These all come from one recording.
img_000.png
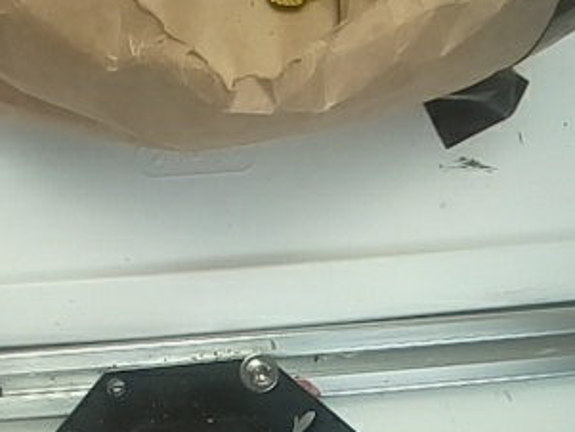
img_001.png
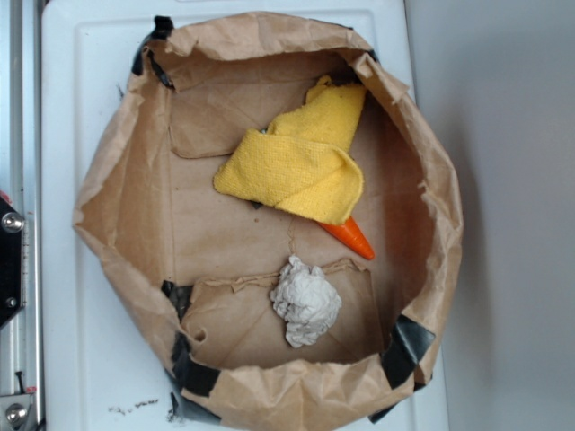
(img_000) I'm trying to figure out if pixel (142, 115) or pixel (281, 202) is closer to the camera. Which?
pixel (142, 115)

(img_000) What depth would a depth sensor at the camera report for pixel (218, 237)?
around 28.5 cm

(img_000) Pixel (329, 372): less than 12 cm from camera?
nope

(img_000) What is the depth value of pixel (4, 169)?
around 26.7 cm

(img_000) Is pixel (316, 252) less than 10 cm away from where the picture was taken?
nope

